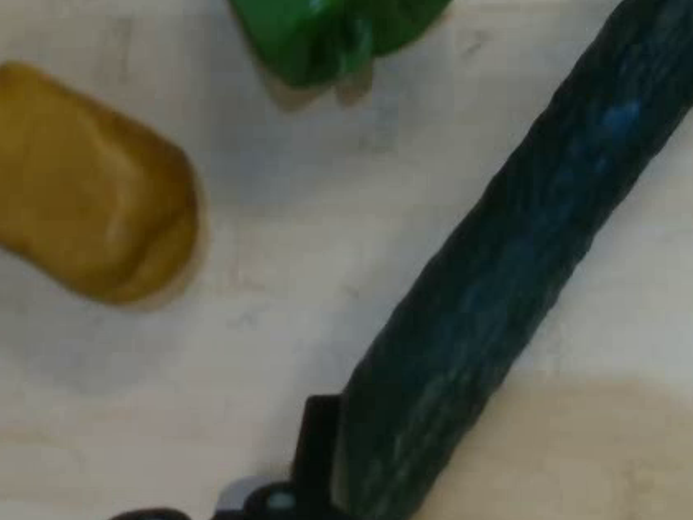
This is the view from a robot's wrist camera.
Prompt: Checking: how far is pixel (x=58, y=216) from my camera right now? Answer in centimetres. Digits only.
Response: 30.9

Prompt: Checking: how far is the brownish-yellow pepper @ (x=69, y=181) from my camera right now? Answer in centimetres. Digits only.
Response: 31.0

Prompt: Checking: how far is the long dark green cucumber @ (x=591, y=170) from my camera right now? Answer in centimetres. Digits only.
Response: 28.5

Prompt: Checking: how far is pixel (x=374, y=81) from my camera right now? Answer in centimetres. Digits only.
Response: 34.1

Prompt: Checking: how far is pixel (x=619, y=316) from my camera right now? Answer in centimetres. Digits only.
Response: 32.0

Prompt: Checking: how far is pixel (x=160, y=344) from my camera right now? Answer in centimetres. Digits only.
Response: 35.4

